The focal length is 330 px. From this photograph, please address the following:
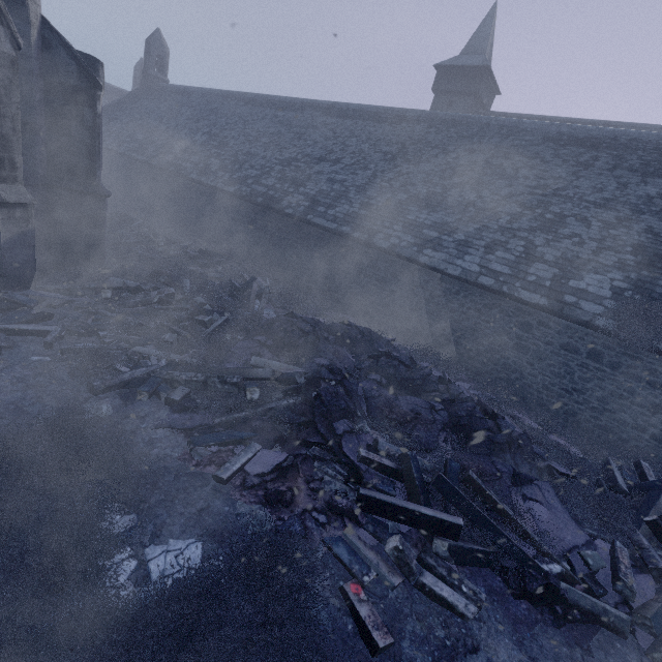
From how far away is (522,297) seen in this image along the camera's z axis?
921 cm

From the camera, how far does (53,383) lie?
5387 mm

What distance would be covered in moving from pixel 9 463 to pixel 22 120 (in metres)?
8.17

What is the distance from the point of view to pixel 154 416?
531cm

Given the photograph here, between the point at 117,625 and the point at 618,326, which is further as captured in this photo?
the point at 618,326

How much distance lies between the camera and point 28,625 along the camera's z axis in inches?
99.8

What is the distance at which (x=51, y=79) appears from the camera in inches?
307

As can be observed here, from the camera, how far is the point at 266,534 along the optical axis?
3.77 m

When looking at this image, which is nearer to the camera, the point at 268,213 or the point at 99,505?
the point at 99,505

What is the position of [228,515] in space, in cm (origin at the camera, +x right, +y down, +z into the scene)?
(-128, 229, 411)

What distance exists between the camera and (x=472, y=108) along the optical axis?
2583 cm

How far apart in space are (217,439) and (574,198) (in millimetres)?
12846

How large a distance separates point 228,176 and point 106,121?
18973mm

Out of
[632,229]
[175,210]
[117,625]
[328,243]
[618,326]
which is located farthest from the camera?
[175,210]

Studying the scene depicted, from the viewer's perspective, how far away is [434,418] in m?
6.71

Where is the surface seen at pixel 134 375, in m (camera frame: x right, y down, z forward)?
(-3.45, 0.79, 5.82)

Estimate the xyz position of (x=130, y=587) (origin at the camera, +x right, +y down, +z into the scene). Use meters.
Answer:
(-1.92, 2.45, 3.17)

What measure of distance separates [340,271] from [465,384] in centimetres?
627

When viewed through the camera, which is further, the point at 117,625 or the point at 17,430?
the point at 17,430

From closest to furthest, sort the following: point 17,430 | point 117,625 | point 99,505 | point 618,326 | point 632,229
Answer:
point 117,625 < point 99,505 < point 17,430 < point 618,326 < point 632,229

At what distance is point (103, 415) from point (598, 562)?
24.2ft

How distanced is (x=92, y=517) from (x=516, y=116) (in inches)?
1268

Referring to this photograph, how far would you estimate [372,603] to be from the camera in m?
3.65
